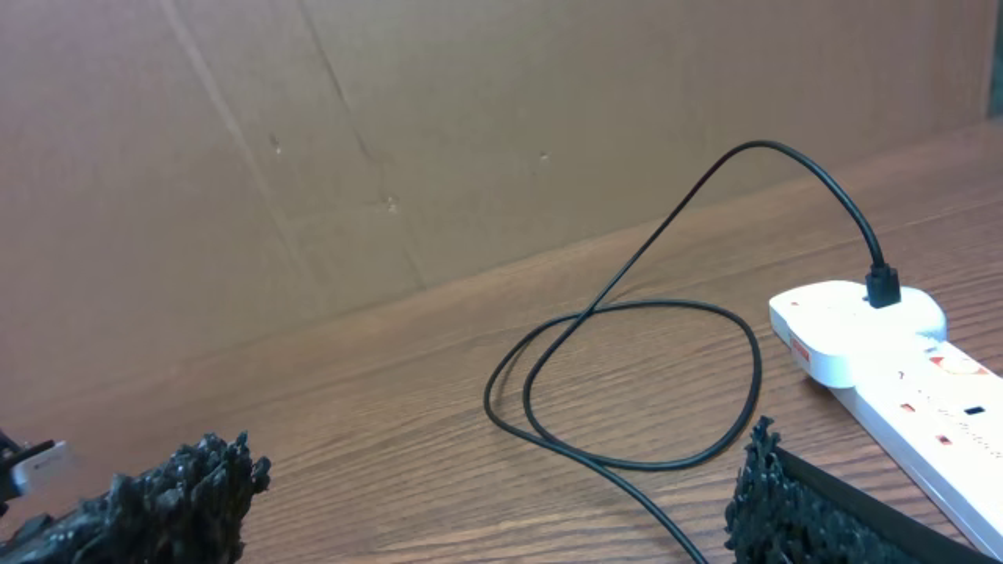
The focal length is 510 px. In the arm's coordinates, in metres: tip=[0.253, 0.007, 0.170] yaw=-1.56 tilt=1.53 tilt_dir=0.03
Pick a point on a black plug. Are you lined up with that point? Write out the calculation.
Black plug: pixel (883, 279)
Where the gripper would land if lowered vertically: below the picture
Offset right in the picture: about 0.178 m
Offset up in the picture: about 0.172 m
Picture right, in the arm's axes = (cos(yaw), sin(yaw)) = (cos(-1.56), sin(-1.56)) = (0.011, -1.000)
Picture up, in the arm's axes = (-sin(yaw), cos(yaw)) = (1.000, 0.011)
Move = offset right * picture right + offset up * picture up = 0.178 * (0.011, -1.000) + 0.172 * (1.000, 0.011) = (0.174, -0.176) m
Goal = tip + move = (0.253, 0.007) + (0.174, -0.176) = (0.427, -0.169) m
Length of the move = sqrt(0.174^2 + (-0.176)^2) = 0.247 m
Lined up (within 0.02 m)? 0.247 >= 0.02, so no
